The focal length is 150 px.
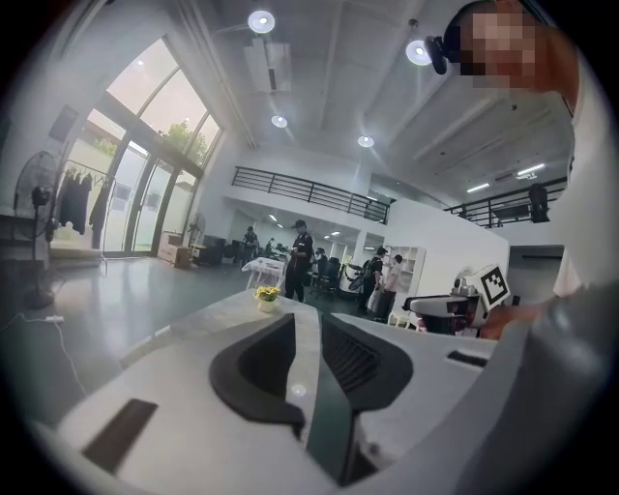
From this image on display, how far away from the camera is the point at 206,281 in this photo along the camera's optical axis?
2.821 meters

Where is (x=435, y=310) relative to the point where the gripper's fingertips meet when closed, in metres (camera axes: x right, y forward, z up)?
(0.209, 0.074, -0.063)

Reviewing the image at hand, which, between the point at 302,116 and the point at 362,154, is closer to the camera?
the point at 302,116

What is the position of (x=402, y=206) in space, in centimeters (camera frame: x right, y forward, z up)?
(309.9, 412.5, 116.5)

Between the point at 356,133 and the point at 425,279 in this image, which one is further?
the point at 356,133

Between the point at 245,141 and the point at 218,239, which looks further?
the point at 245,141

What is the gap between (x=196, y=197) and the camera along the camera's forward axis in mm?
3766

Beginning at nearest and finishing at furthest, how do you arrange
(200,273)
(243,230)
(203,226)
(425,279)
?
(425,279)
(200,273)
(203,226)
(243,230)

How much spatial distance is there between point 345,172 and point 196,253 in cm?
588.5

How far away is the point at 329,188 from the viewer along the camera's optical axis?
5.293 metres

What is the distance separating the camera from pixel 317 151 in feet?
17.413

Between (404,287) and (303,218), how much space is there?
3984 millimetres

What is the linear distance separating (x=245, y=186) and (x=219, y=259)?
2.955 m

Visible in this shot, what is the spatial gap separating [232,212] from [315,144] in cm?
447.5

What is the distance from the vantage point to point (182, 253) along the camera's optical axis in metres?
2.979

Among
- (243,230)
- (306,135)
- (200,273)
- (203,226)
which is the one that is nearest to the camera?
(200,273)

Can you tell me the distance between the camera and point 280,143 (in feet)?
17.198

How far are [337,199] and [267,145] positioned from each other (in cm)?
371.4

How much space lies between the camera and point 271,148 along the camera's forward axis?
17.366 ft

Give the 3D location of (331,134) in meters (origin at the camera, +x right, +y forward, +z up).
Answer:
(0.877, 4.493, 3.883)

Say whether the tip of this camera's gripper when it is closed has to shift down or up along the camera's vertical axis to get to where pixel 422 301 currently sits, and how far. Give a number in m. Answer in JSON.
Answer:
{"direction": "down", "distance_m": 0.050}

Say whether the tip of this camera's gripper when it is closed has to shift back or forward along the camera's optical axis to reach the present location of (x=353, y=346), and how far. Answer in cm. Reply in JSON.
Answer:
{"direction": "back", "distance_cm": 4.4}

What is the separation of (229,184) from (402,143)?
21.794 feet

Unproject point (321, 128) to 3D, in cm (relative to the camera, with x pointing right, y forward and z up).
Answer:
(51.5, 431.0, 402.3)

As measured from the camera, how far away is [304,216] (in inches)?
203.60

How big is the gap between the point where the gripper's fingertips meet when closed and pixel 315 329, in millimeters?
919

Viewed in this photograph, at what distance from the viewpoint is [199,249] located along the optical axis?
3597mm
